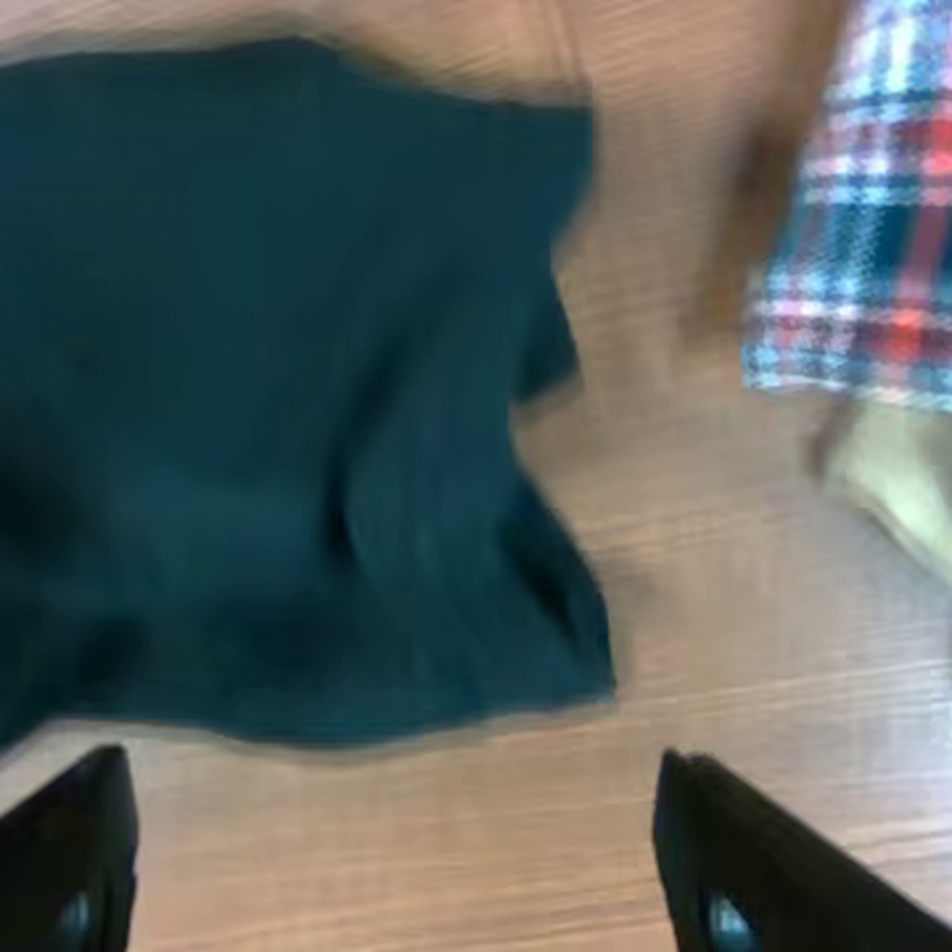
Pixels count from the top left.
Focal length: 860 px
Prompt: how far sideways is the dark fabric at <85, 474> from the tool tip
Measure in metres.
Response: Left by 0.084 m

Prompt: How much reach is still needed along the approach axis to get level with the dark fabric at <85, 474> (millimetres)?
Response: Approximately 125 mm

